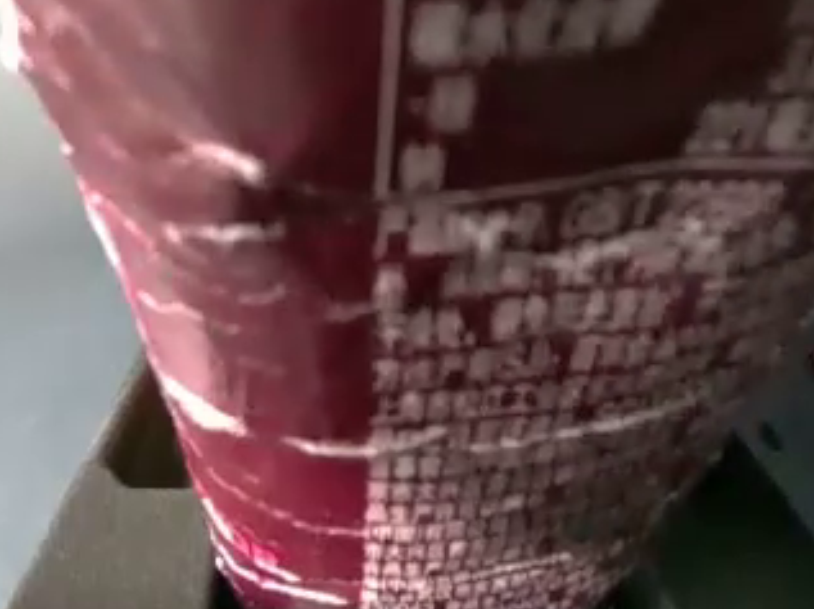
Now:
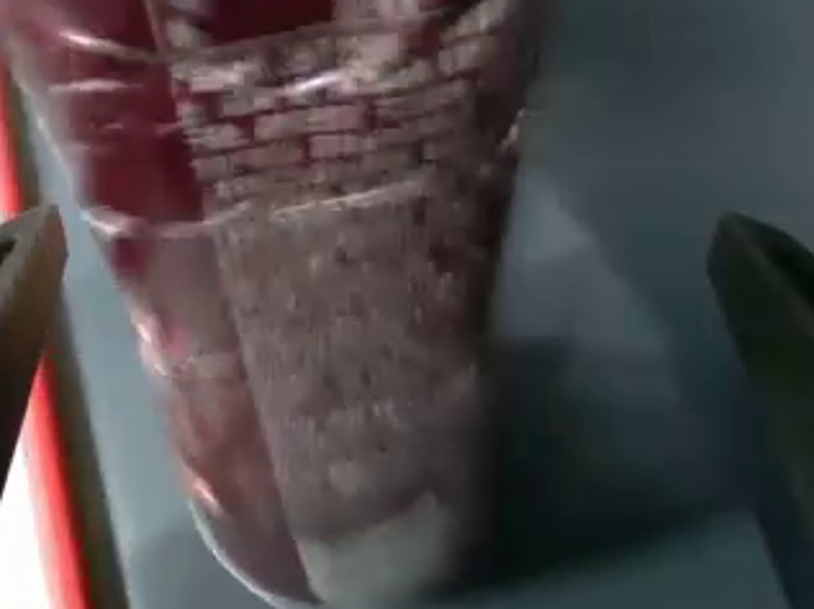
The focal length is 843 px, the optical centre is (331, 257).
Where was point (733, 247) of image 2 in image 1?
on the gripper
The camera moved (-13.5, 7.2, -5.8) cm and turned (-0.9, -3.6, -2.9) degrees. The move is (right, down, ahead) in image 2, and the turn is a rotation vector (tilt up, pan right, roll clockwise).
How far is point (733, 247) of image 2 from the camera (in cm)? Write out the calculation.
In image 1: it moves with the camera, so can't triangulate
Depth by eye ≈ 11.6 cm
